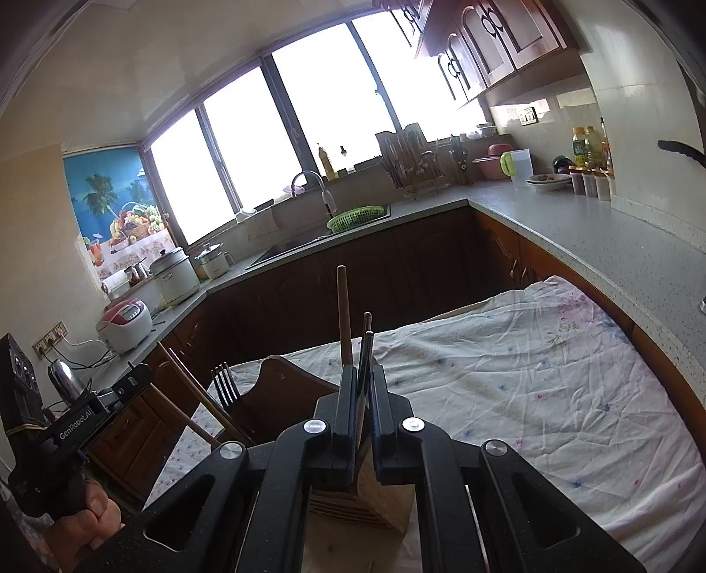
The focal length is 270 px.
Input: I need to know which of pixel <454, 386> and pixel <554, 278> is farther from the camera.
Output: pixel <554, 278>
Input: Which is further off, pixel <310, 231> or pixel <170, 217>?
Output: pixel <170, 217>
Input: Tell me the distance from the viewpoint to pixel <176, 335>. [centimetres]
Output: 109.7 cm
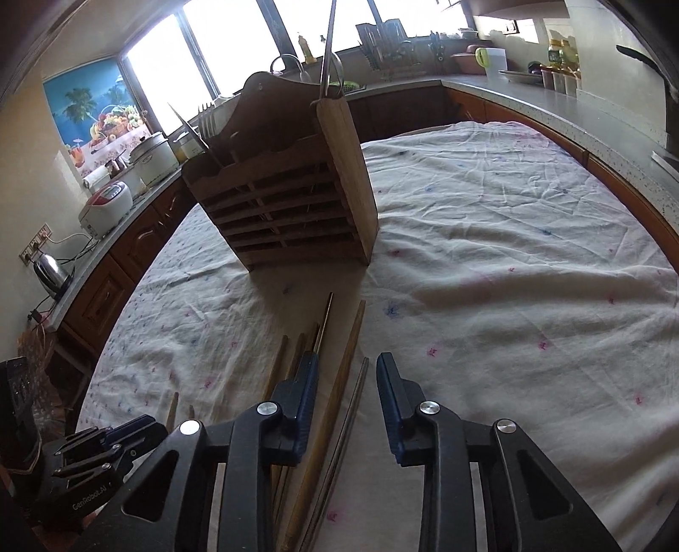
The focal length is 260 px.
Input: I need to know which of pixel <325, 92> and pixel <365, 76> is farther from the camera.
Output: pixel <365, 76>
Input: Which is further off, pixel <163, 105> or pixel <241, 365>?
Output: pixel <163, 105>
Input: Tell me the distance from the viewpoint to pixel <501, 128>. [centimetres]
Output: 35.8 cm
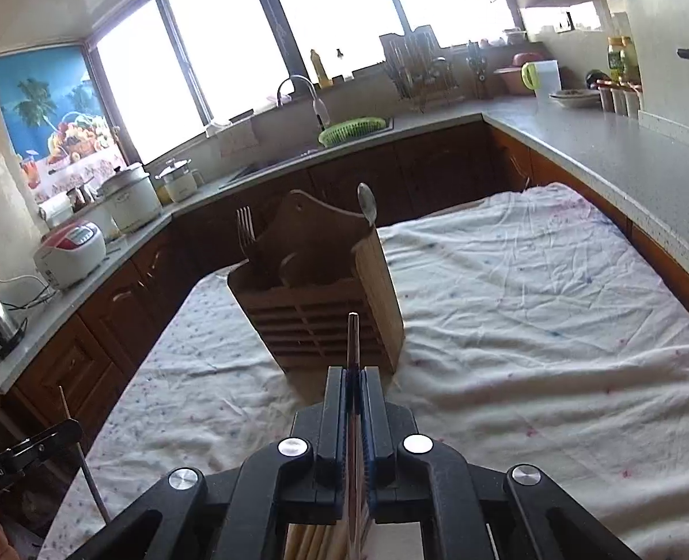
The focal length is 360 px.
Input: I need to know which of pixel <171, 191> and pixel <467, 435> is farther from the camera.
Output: pixel <171, 191>
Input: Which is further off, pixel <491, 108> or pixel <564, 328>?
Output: pixel <491, 108>
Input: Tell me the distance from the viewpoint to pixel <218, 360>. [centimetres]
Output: 47.4 cm
